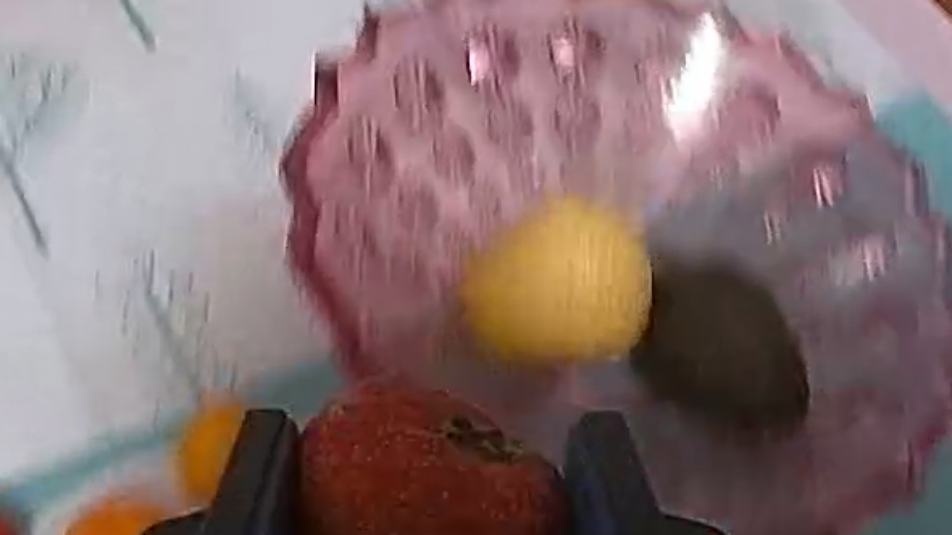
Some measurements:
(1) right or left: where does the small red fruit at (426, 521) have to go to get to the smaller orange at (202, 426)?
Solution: Left.
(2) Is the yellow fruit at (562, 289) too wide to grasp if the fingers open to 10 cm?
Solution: Nope.
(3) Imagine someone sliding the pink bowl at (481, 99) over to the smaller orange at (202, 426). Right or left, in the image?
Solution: Left.
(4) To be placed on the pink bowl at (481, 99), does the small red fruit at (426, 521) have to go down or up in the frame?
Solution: Up.
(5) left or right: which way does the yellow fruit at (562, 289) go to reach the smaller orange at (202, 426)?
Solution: Left.
